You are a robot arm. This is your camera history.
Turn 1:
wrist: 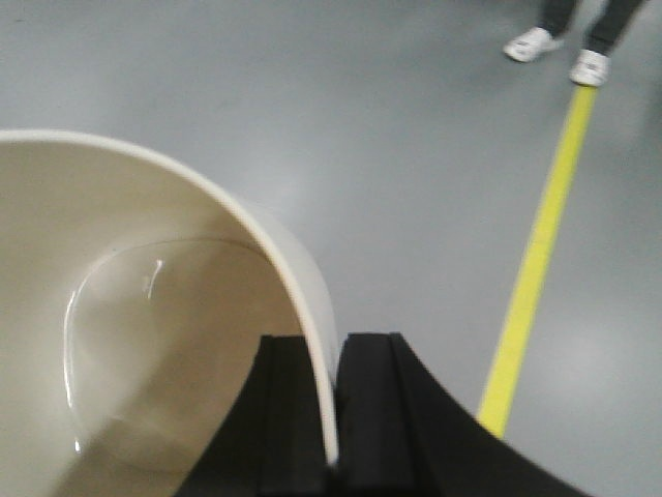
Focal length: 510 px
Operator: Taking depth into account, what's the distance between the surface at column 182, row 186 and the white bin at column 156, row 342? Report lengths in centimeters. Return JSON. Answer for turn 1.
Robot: {"answer_cm": 6.6}
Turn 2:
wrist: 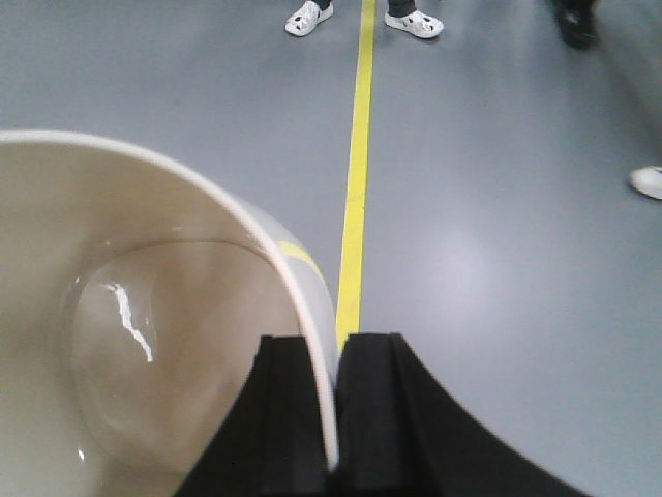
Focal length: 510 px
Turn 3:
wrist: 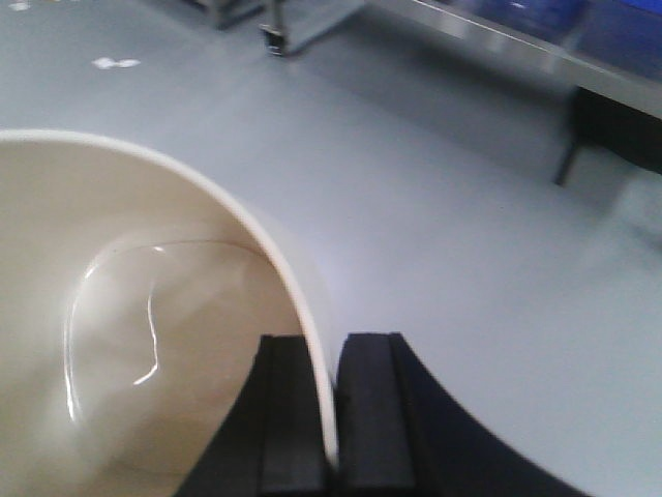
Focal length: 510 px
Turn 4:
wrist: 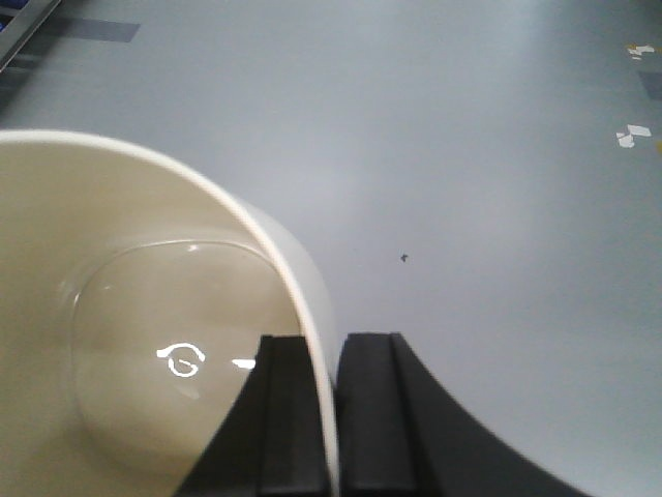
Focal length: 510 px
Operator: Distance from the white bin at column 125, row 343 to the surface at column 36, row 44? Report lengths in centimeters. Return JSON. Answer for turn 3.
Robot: {"answer_cm": 201.5}
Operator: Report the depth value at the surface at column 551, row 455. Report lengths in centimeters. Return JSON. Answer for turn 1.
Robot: {"answer_cm": 104.8}
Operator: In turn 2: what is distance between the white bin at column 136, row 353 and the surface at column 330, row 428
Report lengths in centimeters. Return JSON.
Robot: {"answer_cm": 13.1}
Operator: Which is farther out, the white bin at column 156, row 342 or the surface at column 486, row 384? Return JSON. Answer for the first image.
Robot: {"answer": "surface at column 486, row 384"}
